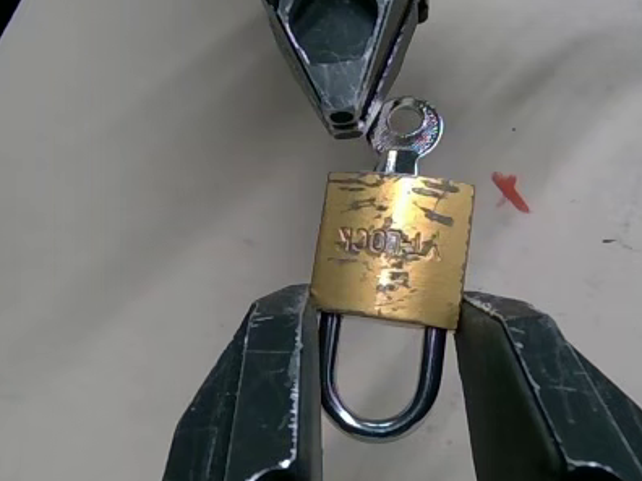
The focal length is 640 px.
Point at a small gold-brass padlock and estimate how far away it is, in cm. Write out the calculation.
Location: (391, 251)
Edges: (319, 236), (467, 257)
Span in the image = sqrt((467 - 319)^2 + (257 - 236)^2) = 149 px
Real span: about 2.5 cm
Distance = focal length * real span / span in the image = 640 * 2.5 / 149 = 10.7 cm
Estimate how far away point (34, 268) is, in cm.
18.7
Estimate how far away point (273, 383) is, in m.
0.071
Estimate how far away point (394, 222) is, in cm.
10.4
